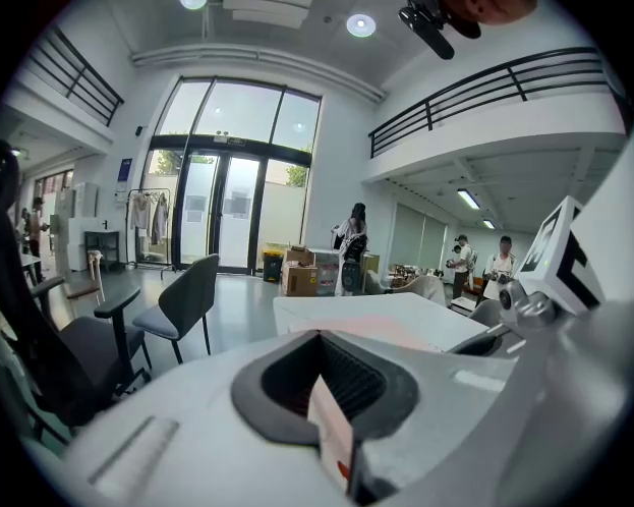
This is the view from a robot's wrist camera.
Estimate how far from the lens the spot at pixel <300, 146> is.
about 2.84 m
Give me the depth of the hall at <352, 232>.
about 2.03 m
